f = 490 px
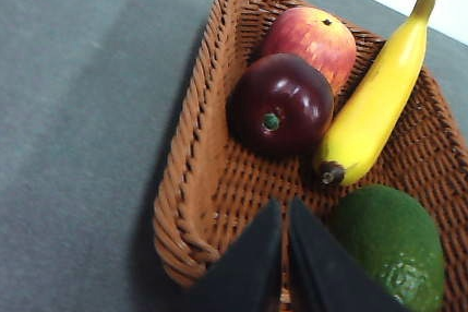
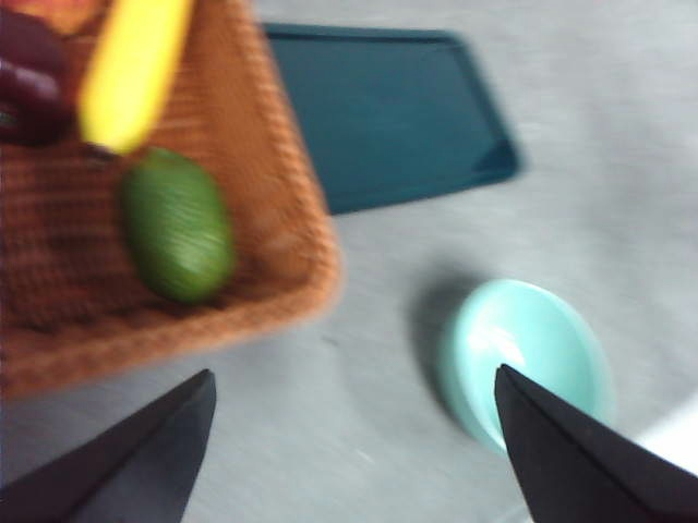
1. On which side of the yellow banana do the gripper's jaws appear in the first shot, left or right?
left
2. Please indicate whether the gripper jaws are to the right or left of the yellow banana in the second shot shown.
right
